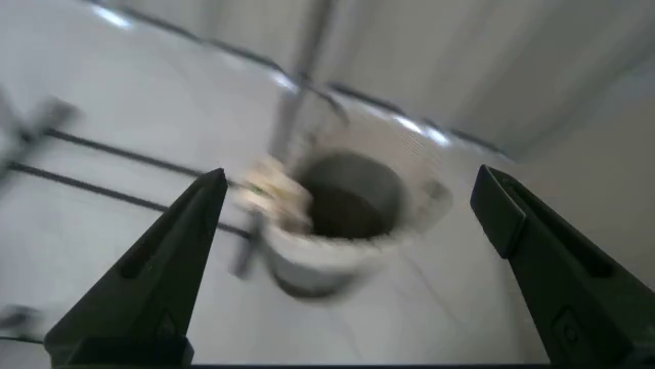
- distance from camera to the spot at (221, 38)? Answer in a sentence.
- The spot at (221, 38) lies at roughly 1.48 m from the camera.
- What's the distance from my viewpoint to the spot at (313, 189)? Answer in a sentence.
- From the lens, the spot at (313, 189) is about 1.06 m away.
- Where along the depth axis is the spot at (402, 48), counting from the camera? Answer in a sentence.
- Seen from the camera, the spot at (402, 48) lies at a depth of 1.44 m.
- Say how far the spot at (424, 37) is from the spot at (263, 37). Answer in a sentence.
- The distance of the spot at (424, 37) from the spot at (263, 37) is about 0.70 m.
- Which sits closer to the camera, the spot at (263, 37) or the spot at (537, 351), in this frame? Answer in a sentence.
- Between the spot at (263, 37) and the spot at (537, 351), the one that comes first in depth is the spot at (537, 351).
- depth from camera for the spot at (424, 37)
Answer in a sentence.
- From the lens, the spot at (424, 37) is about 1.40 m away.
